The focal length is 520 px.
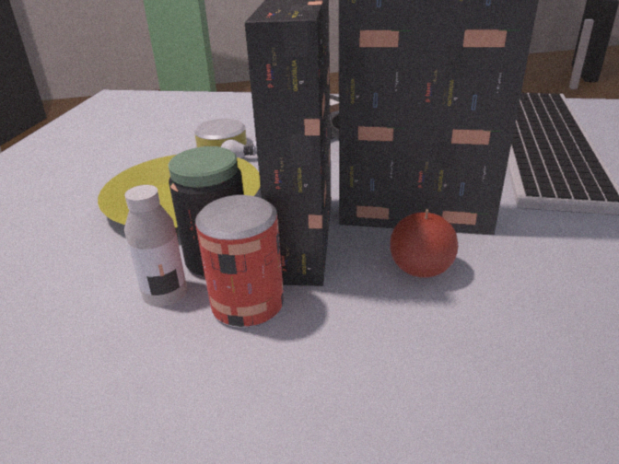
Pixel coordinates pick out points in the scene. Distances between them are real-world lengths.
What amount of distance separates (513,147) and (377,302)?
0.41 m

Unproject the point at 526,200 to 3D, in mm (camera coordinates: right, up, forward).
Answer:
(275, 40, 664)

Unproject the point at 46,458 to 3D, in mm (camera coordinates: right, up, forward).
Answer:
(-199, -171, 388)

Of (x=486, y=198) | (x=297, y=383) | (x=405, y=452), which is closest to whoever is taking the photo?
(x=405, y=452)

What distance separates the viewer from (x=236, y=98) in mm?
1093

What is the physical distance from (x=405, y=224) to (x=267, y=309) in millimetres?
167

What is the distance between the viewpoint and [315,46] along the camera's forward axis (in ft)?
1.37

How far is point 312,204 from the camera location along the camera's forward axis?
49.7cm

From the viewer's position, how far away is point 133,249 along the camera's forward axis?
0.50 meters

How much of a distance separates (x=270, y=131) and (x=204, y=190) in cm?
9.6

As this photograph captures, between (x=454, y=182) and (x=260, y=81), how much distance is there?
0.27 metres

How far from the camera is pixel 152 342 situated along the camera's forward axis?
48.9 centimetres

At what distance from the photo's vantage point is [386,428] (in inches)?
15.83

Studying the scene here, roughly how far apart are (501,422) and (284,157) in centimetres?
28.3

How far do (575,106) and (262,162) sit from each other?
75.2 centimetres

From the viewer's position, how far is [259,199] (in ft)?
1.61

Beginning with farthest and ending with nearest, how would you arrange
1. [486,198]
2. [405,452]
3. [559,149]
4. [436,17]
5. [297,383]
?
[559,149]
[486,198]
[436,17]
[297,383]
[405,452]

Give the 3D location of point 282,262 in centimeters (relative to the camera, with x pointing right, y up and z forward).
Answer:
(-2.8, -3.2, 53.8)

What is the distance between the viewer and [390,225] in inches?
25.18

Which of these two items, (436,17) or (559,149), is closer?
(436,17)

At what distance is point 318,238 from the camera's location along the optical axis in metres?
0.52

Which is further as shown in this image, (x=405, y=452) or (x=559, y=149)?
(x=559, y=149)
